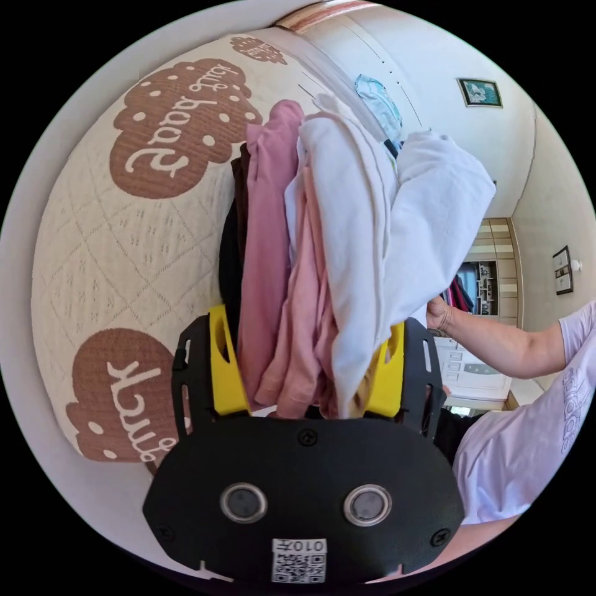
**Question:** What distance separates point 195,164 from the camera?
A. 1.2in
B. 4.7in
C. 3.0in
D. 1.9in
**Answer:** B.

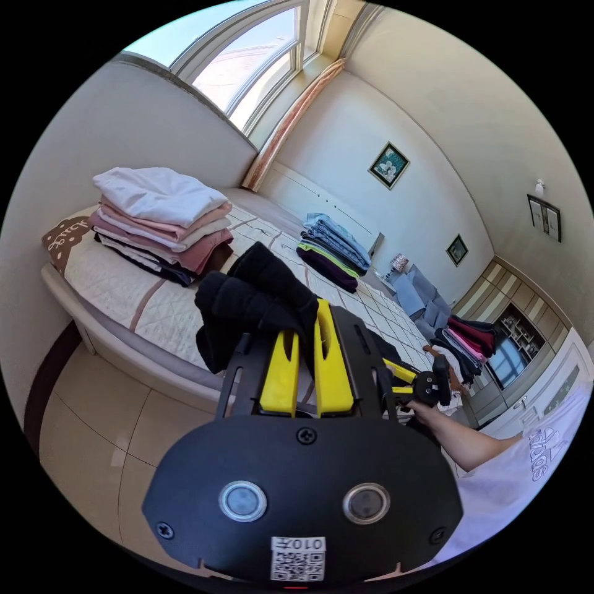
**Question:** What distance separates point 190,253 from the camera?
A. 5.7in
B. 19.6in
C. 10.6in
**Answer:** C.

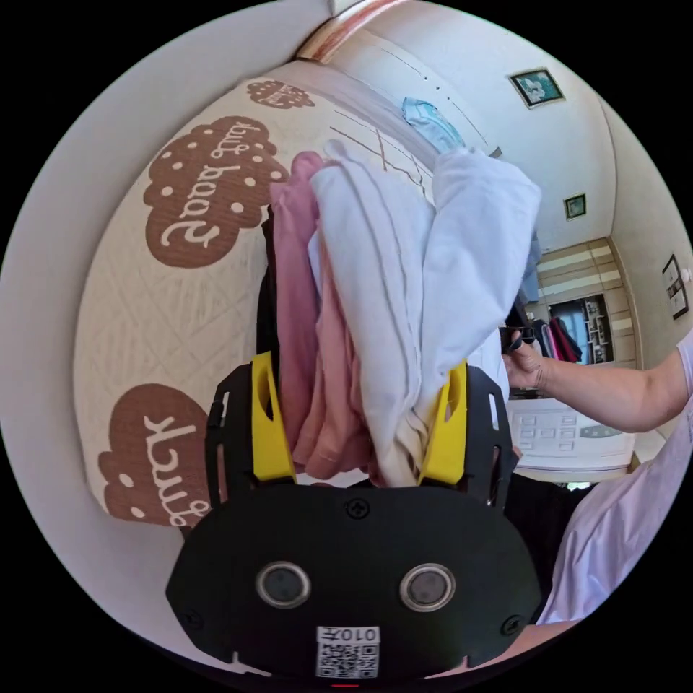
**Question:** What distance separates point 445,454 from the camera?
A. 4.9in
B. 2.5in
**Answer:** B.

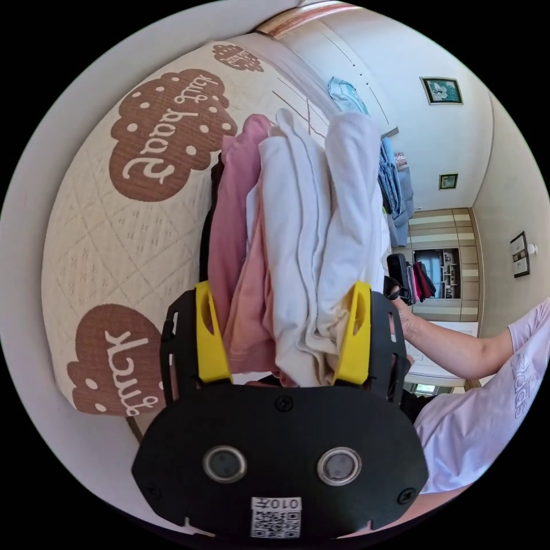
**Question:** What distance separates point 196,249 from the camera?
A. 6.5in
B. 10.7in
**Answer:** A.

